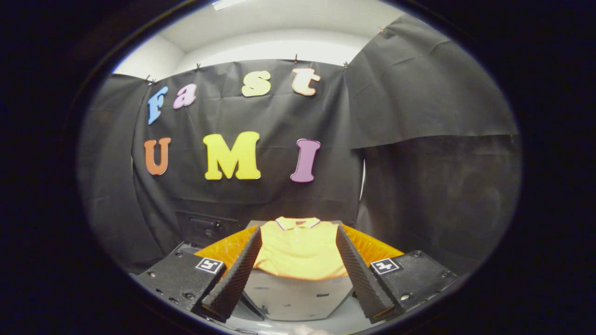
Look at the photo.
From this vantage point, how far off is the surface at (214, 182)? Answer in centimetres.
81.5
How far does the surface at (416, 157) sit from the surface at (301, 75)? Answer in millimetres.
882
